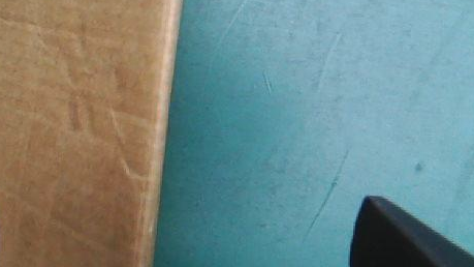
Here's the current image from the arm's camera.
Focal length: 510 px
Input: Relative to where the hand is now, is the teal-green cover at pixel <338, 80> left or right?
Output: right
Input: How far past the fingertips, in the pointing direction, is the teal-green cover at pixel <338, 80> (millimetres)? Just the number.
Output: 109
